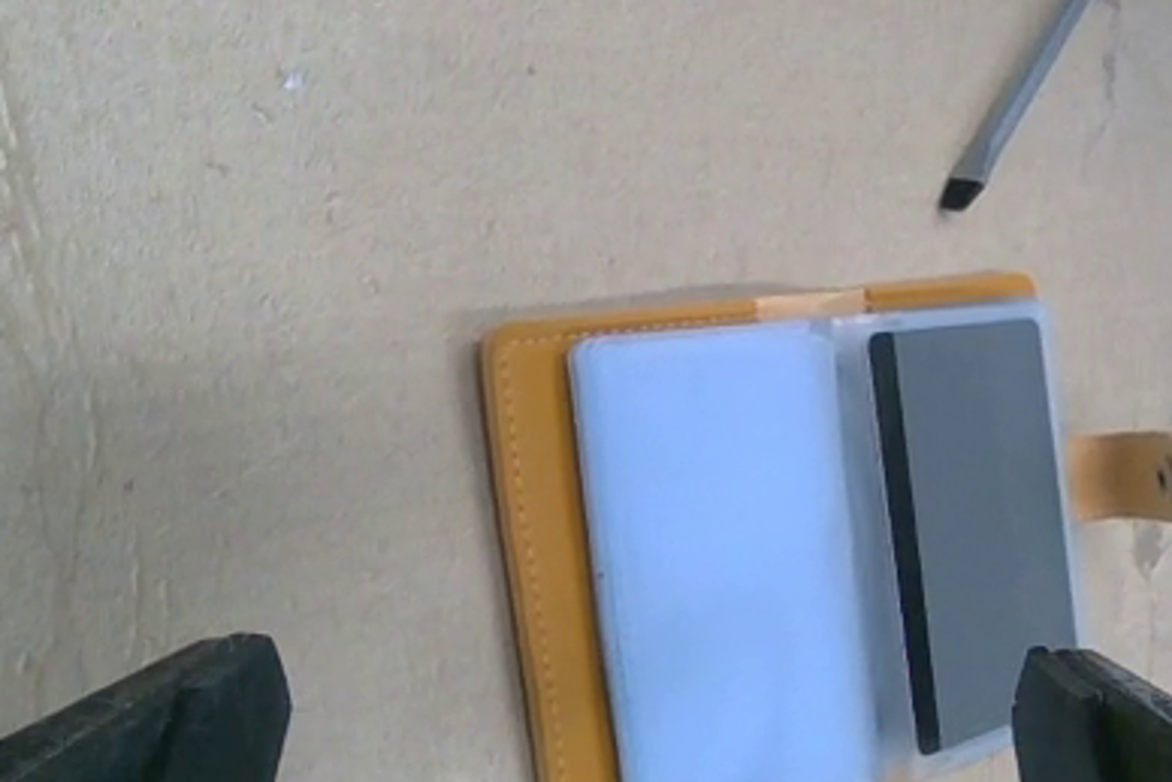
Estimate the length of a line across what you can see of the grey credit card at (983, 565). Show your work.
Physical size ≈ 8.5 cm
Edges: (955, 327), (1002, 726)
Apparent size = sqrt((1002 - 955)^2 + (726 - 327)^2) = 402 px
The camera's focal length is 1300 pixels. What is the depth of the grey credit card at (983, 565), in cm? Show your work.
Distance from the camera = focal length * physical size / apparent size = 1300 * 8.5 / 402 = 27.5 cm
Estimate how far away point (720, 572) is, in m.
0.232
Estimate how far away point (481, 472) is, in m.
0.214
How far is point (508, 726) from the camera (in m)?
0.215
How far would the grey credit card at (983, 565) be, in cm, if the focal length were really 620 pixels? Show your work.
Distance from the camera = focal length * physical size / apparent size = 620 * 8.5 / 402 = 13.1 cm
